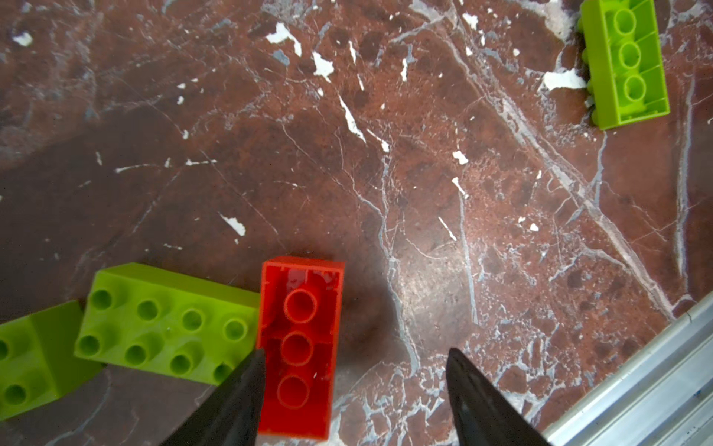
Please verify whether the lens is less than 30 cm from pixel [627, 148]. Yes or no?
yes
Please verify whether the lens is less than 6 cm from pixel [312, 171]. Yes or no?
no
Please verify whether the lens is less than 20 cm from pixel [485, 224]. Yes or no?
yes
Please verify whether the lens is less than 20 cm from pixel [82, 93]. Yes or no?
yes
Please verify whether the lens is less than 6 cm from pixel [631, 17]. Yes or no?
no
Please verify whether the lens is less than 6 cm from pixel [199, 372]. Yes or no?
no
